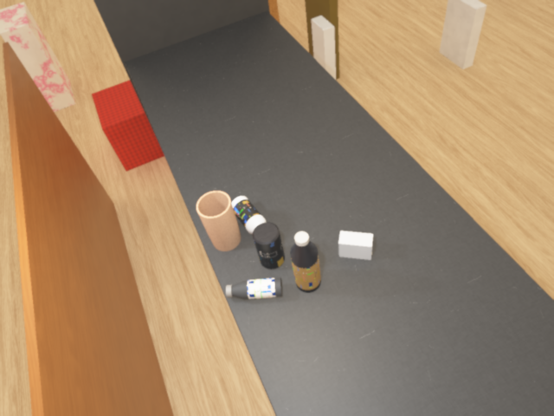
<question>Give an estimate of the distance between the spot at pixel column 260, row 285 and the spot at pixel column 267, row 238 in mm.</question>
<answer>115 millimetres</answer>
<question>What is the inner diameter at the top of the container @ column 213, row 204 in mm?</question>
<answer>79 millimetres</answer>
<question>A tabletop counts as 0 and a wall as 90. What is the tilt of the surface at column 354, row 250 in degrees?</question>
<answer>90°</answer>
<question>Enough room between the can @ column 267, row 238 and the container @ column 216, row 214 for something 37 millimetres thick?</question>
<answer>yes</answer>
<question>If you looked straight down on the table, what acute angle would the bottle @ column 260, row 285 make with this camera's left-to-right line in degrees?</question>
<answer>1°</answer>
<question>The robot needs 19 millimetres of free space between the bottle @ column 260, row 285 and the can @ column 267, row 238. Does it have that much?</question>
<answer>yes</answer>
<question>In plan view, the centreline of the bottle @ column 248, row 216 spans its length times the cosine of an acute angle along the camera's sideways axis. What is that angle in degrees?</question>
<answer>57°</answer>
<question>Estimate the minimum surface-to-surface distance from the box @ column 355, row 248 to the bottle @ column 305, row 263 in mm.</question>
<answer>74 millimetres</answer>
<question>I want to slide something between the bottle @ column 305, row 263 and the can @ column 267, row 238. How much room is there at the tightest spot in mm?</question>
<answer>52 millimetres</answer>
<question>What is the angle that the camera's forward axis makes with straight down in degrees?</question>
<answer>39°</answer>
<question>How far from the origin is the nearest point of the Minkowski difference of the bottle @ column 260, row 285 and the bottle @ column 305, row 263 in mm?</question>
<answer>34 millimetres</answer>
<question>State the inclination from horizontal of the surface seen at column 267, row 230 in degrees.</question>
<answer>0°</answer>
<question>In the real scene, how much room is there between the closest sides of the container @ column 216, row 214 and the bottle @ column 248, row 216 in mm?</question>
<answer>14 millimetres</answer>
